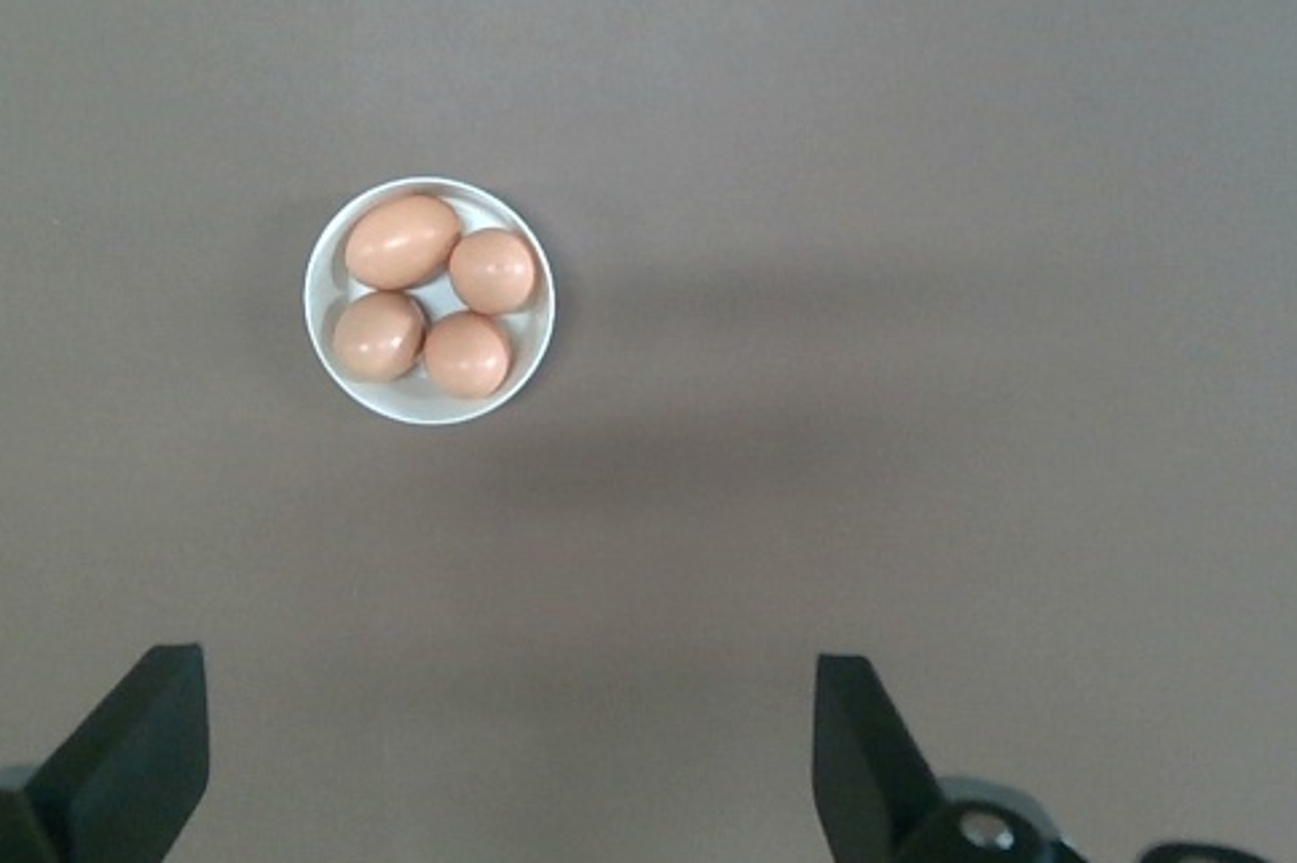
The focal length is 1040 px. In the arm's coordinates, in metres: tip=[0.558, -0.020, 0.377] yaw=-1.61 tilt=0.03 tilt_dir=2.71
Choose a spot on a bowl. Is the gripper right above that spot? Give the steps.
Bowl: pixel (432, 419)
Where the gripper would land: (569, 306)
Offset right in the image ~ -0.066 m
Offset up in the image ~ -0.049 m
Image right, in the arm's axes = (cos(yaw), sin(yaw)) = (cos(-1.61), sin(-1.61)) = (-0.039, -0.999)
Image up, in the arm's axes = (-sin(yaw), cos(yaw)) = (0.999, -0.039)
Move = offset right * image right + offset up * image up = -0.066 * (-0.039, -0.999) + (-0.049) * (0.999, -0.039) = (-0.046, 0.068) m
Target = tip + move = (0.558, -0.020) + (-0.046, 0.068) = (0.512, 0.048) m
Distance to move = sqrt((-0.046)**2 + 0.068**2) = 0.082 m
Lined up (within 0.02 m)? 0.082 >= 0.02, so no
